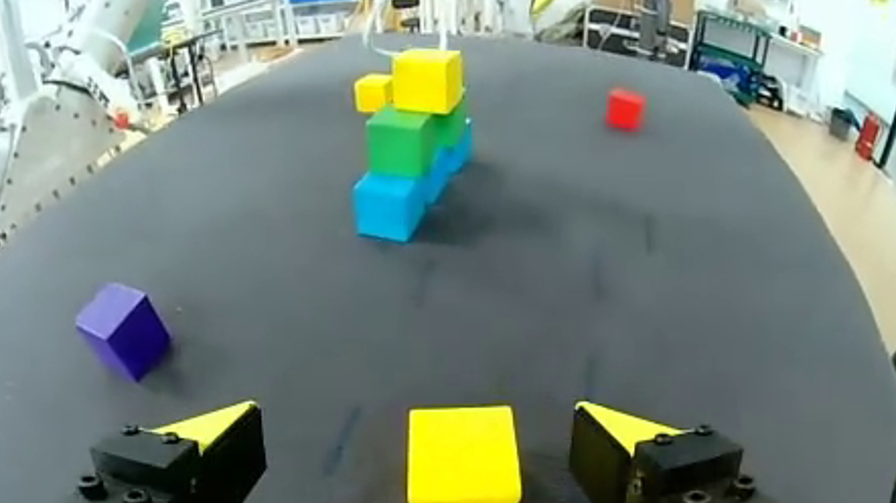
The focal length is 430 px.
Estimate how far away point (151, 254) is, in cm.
22.7
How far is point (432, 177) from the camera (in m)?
0.246
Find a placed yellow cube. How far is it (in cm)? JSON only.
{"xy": [371, 90], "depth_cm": 37.1}
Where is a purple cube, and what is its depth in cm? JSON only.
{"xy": [120, 323], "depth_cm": 14.3}
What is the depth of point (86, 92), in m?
0.492
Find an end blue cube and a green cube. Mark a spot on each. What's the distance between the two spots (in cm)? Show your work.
End blue cube: at (390, 203), depth ≈ 21.8 cm
Green cube: at (400, 136), depth ≈ 21.0 cm
Gap across the image ≈ 3.4 cm
Depth gap = 21.8 − 21.0 = 0.8 cm
Distance = √(gap across the image² + depth gap²) = √(3.4² + 0.8²) = 3.5 cm
